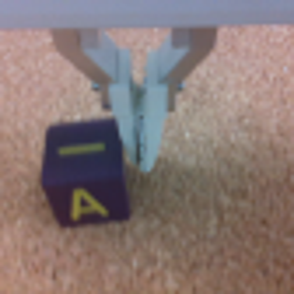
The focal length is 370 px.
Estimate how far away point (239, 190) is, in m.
0.183
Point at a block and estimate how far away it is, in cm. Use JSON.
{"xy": [85, 180], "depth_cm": 15.1}
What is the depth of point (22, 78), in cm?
25.1
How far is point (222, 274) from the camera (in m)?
0.157
